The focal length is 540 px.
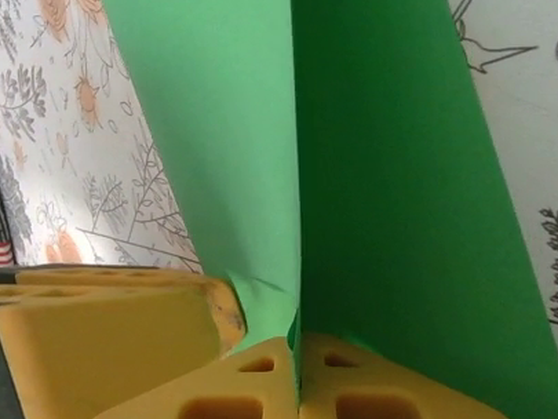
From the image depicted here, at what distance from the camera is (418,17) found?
69 millimetres

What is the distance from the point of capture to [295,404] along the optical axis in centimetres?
7.1

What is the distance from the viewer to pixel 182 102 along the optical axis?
12.8cm

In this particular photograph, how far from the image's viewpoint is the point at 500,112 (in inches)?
2.59

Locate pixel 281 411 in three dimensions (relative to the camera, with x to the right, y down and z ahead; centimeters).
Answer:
(0.0, 2.5, 6.9)

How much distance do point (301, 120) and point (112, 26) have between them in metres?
0.082

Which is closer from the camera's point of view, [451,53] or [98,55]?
[451,53]

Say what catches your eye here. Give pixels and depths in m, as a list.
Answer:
- paper (310,86): 0.088 m

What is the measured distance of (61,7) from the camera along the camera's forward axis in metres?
0.178

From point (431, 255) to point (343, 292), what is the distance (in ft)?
0.075

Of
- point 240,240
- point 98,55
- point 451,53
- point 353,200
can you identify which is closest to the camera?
point 451,53

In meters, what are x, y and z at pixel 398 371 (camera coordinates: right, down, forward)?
(0.017, 0.023, 0.079)

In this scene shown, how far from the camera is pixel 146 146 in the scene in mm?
156

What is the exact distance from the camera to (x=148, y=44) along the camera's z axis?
134 millimetres

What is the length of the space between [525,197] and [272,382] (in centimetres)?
4.2

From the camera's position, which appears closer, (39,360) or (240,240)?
(39,360)

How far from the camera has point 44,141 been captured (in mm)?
246

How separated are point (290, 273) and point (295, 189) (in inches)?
0.78
